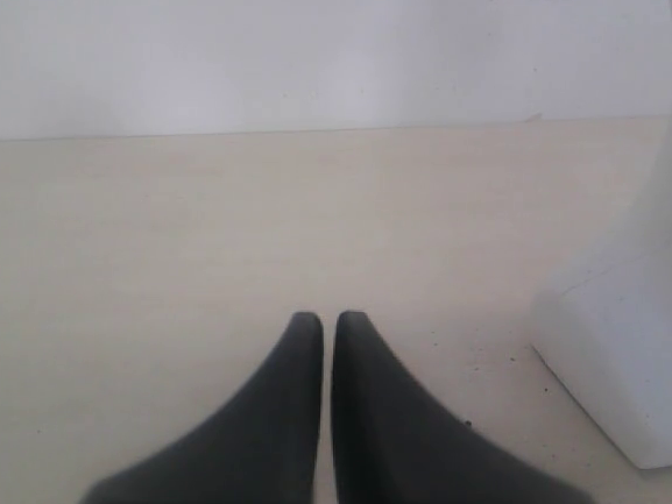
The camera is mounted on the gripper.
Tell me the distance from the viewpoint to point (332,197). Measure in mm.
around 476 mm
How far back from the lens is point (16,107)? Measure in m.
around 0.577 m
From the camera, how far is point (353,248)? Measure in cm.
around 40.4 cm
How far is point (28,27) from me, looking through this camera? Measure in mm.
around 537 mm
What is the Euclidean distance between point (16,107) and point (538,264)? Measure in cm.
around 51.9 cm
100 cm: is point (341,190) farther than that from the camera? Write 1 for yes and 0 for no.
0
